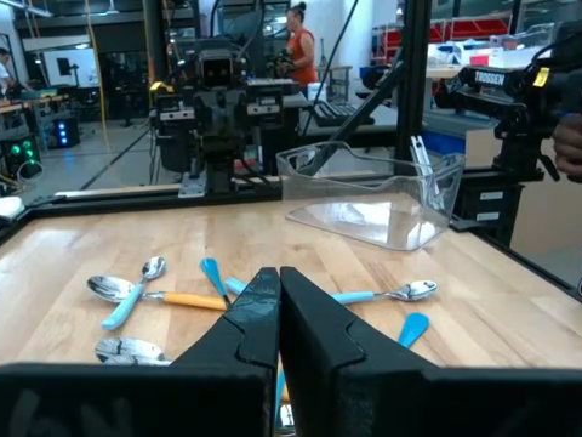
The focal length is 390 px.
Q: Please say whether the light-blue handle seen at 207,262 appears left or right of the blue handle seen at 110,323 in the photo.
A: Right.
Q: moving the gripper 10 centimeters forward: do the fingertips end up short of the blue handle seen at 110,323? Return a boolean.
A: True
